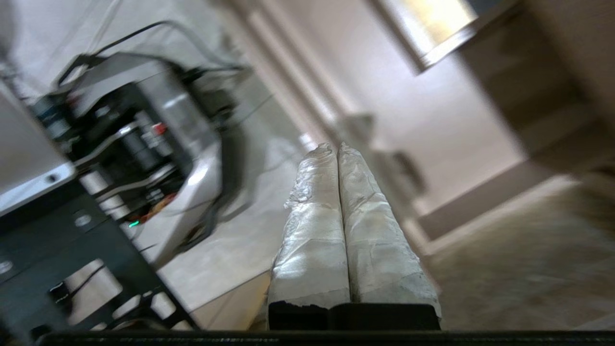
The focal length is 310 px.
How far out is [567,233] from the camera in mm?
546

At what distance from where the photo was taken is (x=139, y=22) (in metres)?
0.98

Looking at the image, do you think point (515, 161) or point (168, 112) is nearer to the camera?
point (515, 161)

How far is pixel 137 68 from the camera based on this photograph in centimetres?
76.5

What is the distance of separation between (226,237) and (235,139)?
0.35 metres

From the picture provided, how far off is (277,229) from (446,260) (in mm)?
546

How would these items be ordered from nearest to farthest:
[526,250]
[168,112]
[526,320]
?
[526,320], [526,250], [168,112]

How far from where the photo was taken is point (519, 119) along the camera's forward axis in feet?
1.84

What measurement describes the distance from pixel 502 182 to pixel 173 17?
3.306 ft

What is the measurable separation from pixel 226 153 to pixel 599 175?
2.449ft

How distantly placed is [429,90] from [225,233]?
82.1 cm

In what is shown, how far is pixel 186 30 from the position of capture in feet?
3.14

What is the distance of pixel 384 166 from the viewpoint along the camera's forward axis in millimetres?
647

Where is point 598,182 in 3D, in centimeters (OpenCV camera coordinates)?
(43.4, 1.1, 45.7)

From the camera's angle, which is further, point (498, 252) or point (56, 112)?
point (56, 112)

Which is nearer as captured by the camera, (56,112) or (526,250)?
(526,250)

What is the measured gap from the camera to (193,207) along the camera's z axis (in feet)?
2.63

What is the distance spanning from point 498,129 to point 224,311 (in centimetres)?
94.9

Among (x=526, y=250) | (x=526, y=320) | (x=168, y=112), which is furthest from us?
(x=168, y=112)

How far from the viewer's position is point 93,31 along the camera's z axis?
3.364ft

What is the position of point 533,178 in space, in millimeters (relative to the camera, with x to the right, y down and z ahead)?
(361, 5, 492)

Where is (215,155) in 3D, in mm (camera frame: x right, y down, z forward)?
(-232, -49, 769)

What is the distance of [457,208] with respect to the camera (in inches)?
23.07
